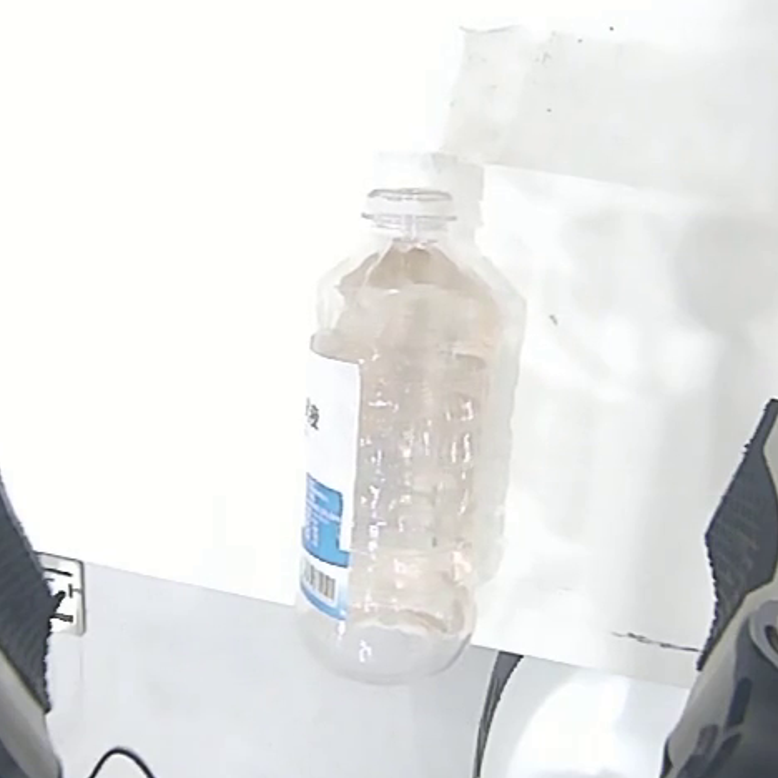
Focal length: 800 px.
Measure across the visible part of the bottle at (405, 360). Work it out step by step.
Actual span ~ 18.1 cm
Endpoints: (393, 681), (413, 158)
Apparent span = sqrt((413 - 393)**2 + (681 - 158)**2) = 523 px
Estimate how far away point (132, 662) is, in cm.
107.1
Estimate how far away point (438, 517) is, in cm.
24.5
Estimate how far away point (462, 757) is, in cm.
99.3
